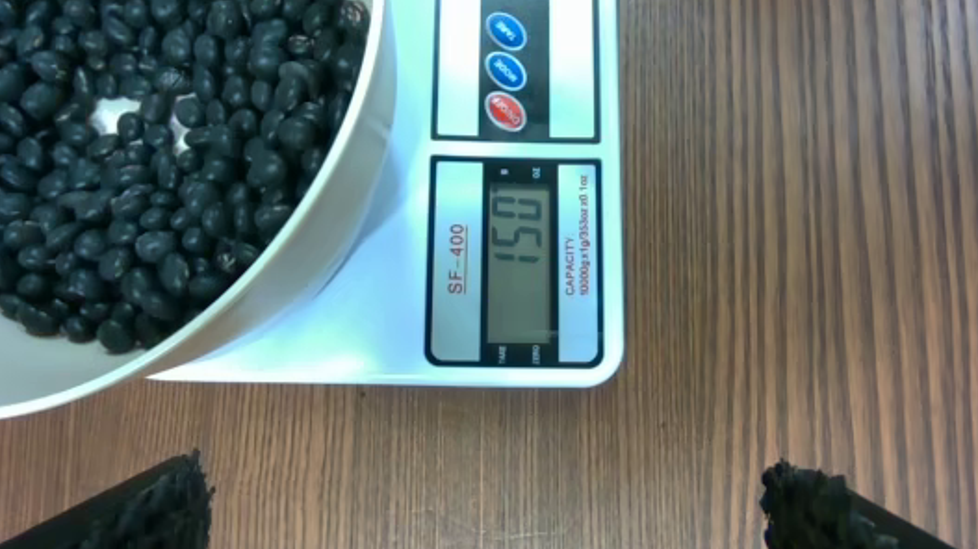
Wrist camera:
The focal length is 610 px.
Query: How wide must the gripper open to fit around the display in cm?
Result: 2
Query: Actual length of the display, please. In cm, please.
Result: 5
